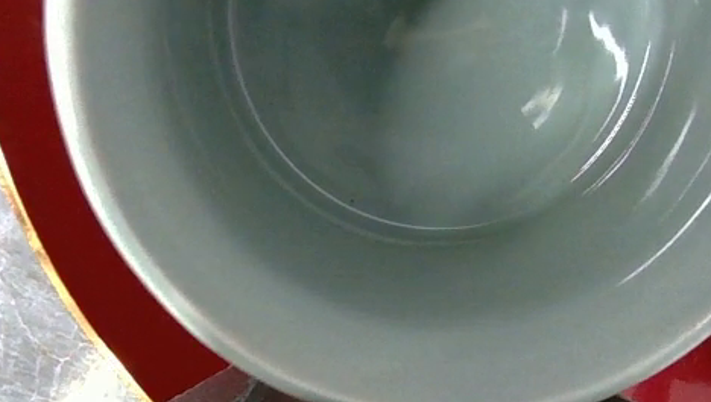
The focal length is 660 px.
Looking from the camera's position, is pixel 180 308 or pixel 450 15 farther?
pixel 450 15

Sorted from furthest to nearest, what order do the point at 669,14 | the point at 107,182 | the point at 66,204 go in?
the point at 66,204
the point at 669,14
the point at 107,182

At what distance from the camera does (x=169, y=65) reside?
0.299ft

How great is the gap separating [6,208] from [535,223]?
0.141 meters

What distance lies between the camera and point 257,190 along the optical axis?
0.355 ft

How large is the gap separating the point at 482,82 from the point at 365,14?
25mm

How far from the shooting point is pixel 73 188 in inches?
6.28

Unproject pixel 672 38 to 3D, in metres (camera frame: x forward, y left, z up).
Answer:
(0.103, -0.051, 0.026)

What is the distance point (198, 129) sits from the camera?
9.8cm

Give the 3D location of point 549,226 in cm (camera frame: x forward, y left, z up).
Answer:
(11.0, -3.3, -0.4)

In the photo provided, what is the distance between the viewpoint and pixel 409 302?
95mm

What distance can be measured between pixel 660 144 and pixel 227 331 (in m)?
0.070

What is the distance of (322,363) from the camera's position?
0.083 m

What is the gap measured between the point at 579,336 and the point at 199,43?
0.230 feet

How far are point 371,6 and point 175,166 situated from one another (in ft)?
0.181

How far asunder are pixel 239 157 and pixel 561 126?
0.057 meters

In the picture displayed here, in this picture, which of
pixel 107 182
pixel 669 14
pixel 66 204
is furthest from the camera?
pixel 66 204

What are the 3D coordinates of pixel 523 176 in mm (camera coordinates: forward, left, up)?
(120, -31, 4)

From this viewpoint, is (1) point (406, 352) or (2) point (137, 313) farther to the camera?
(2) point (137, 313)

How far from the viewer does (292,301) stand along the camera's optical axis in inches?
3.47

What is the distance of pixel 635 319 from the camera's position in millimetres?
81

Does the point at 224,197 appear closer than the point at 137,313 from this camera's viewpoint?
Yes

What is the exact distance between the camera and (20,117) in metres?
0.149
